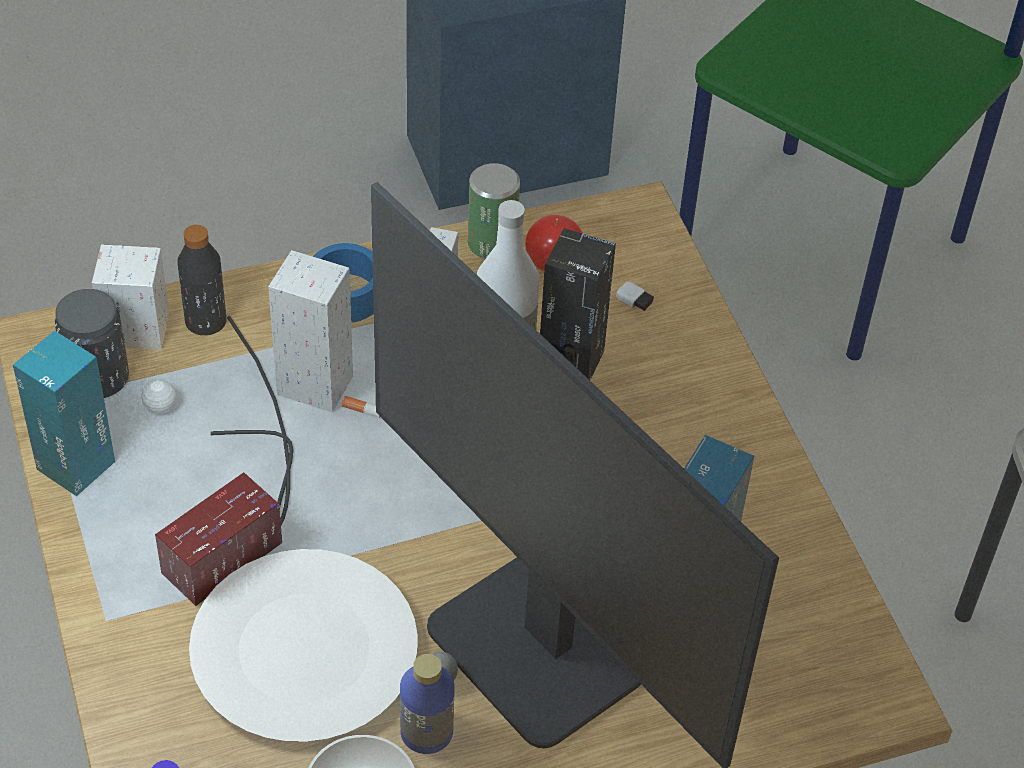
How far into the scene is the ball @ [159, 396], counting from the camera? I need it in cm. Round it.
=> About 251 cm from the camera.
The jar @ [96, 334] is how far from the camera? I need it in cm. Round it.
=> It's about 246 cm away.
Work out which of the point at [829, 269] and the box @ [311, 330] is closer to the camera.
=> I'd say the box @ [311, 330].
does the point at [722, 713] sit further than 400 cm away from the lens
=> no
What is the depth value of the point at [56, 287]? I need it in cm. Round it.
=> 372 cm from the camera.
